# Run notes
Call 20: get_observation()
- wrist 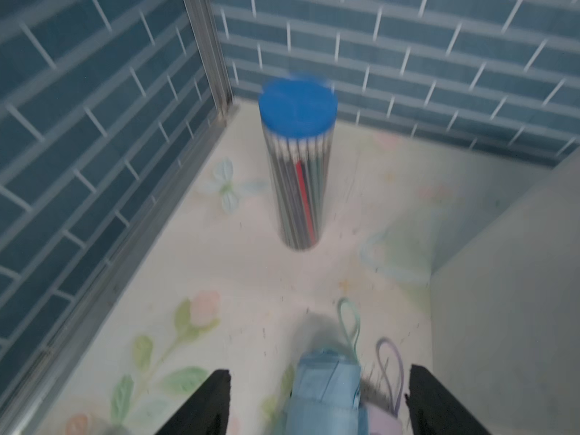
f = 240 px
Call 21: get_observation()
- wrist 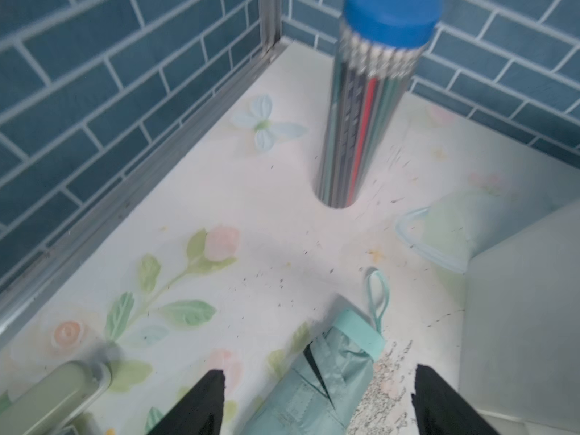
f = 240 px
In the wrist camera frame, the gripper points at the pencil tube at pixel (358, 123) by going up.
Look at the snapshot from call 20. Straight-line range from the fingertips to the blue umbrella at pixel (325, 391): 15.4 cm.
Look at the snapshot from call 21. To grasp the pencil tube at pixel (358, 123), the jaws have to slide right.
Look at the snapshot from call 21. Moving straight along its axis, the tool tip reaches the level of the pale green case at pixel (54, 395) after 5.6 cm.
